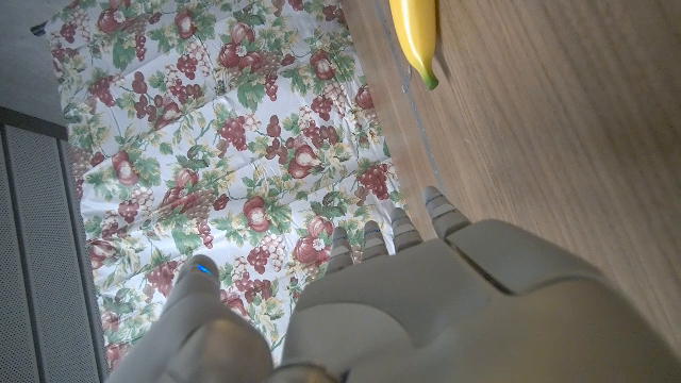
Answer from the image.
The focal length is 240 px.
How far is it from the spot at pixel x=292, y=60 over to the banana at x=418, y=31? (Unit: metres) about 0.557 metres
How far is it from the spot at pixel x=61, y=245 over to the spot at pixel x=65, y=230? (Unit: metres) about 0.071 metres
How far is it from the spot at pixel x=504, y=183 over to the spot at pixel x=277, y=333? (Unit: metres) about 0.578 metres
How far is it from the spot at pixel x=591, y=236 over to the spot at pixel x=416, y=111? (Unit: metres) about 0.249 metres
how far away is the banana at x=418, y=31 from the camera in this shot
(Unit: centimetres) about 21.3 centimetres
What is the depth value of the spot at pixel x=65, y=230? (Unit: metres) about 1.188 metres
